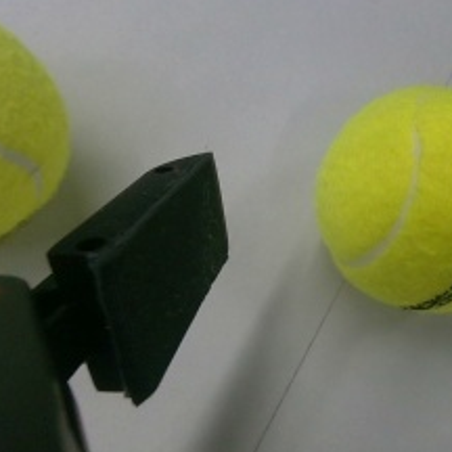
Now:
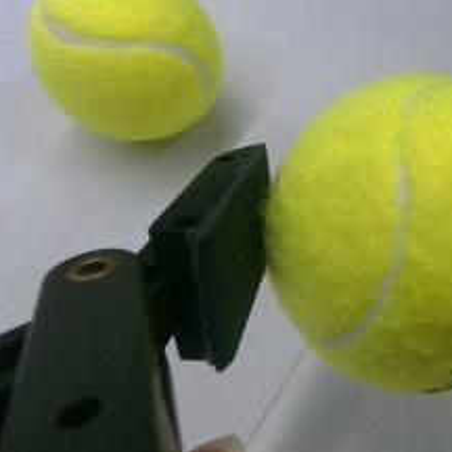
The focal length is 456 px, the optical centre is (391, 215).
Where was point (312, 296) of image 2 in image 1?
moved
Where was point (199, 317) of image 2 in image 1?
on the gripper
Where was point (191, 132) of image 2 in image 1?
[36, 220]
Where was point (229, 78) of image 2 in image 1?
[99, 129]
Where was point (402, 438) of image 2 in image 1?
out of view
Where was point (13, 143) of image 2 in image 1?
out of view
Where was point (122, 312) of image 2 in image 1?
on the gripper
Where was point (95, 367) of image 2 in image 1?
on the gripper
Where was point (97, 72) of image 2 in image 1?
out of view
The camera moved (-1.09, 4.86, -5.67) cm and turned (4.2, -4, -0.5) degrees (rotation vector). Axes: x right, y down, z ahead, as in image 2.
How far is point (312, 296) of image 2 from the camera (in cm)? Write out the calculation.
Match in image 1: it moved, so can't triangulate
Estimated depth ≈ 8.9 cm
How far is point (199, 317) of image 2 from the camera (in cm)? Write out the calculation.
Match in image 1: it moves with the camera, so can't triangulate
Estimated depth ≈ 7.9 cm
